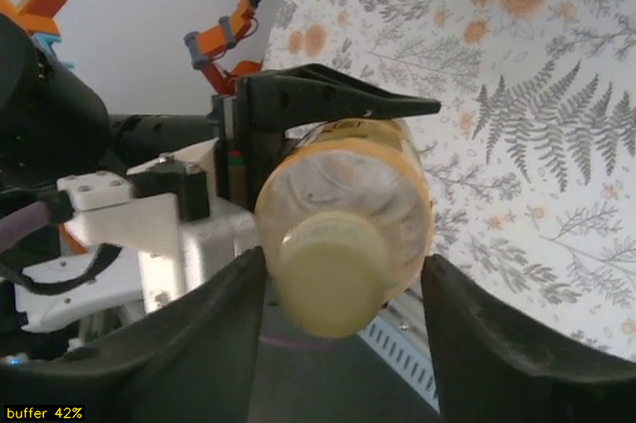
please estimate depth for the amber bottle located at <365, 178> About 0.157m
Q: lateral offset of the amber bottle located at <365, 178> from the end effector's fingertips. Right by 0.007m
